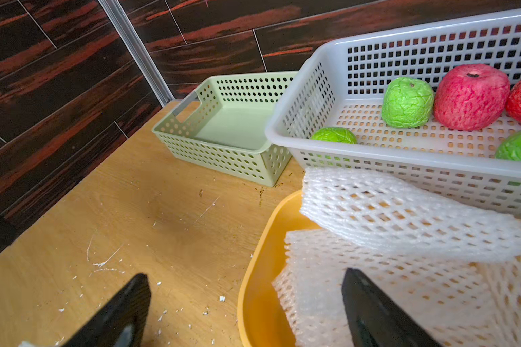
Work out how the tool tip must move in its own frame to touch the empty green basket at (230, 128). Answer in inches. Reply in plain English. The TCP reaches the empty green basket at (230, 128) after a tool-frame translation of 1.2 inches to the left, 3.9 inches down and 17.1 inches forward.
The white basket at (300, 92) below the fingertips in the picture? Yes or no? No.
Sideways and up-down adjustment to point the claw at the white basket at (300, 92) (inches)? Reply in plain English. That's 3.5 inches to the right and 0.3 inches up.
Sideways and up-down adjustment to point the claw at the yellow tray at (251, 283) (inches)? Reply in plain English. That's 0.3 inches to the right and 4.3 inches down.
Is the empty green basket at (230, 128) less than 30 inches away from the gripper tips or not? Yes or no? Yes
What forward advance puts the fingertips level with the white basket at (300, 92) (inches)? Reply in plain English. 11.6 inches or so.
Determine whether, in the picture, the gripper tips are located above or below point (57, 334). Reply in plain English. In the picture, the gripper tips are above point (57, 334).
